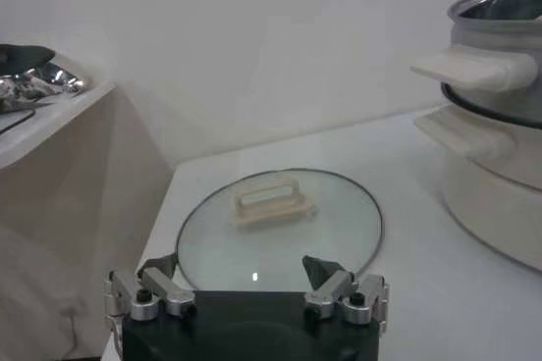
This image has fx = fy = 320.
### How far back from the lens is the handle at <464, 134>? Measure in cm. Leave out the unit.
28.7

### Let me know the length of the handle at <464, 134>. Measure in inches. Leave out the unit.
3.2

